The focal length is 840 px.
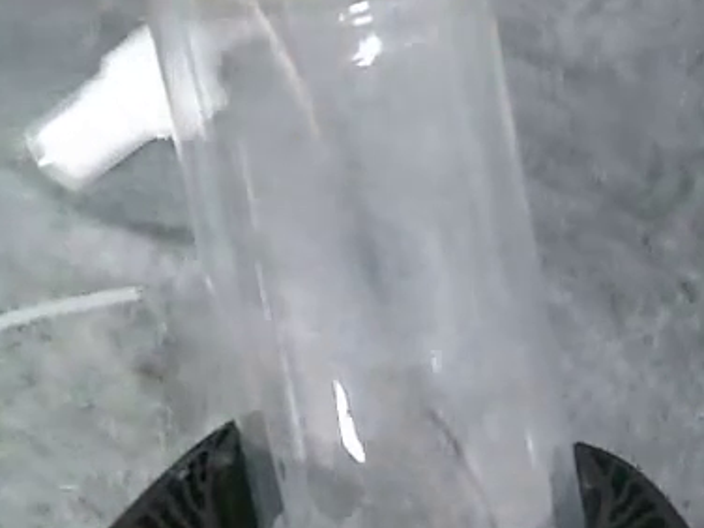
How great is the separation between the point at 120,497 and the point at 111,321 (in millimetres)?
47

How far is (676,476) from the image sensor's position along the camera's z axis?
214mm

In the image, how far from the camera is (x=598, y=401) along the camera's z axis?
8.44 inches

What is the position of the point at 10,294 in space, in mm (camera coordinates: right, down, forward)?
(-86, 8, 221)

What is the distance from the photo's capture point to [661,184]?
21.1 cm

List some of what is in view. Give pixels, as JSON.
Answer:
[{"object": "clear bottle", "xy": [360, 208]}]

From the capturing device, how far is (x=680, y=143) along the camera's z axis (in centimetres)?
21.0

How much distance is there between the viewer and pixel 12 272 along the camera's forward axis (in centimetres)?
22.0

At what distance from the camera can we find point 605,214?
212 millimetres

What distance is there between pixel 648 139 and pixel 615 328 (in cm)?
4.8

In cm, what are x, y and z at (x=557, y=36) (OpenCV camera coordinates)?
(5.1, -5.6, 21.0)

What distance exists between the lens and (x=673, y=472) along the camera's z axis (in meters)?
0.214

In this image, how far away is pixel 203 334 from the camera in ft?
0.725

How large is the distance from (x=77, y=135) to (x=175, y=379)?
64mm
